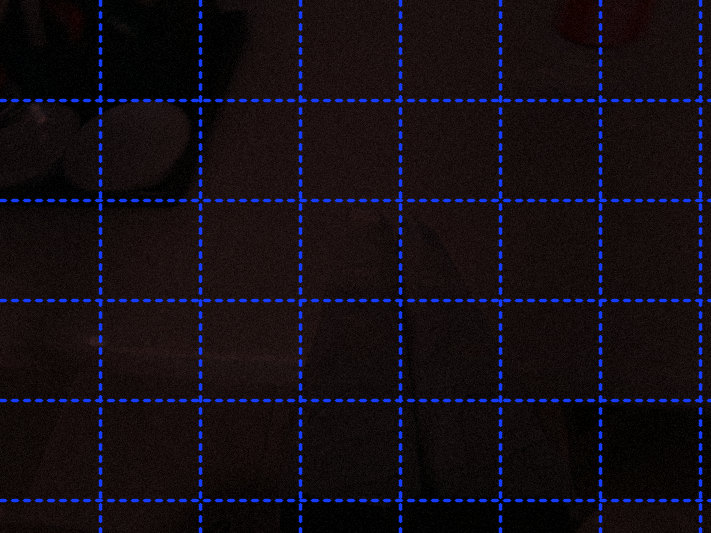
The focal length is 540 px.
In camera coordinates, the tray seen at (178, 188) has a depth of 40.2 cm.
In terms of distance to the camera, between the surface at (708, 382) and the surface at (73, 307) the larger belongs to the surface at (73, 307).
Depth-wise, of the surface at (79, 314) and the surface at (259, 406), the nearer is the surface at (79, 314).
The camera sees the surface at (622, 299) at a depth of 32.1 cm.
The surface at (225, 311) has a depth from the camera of 34.6 cm.
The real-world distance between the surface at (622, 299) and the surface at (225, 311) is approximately 24.5 cm.
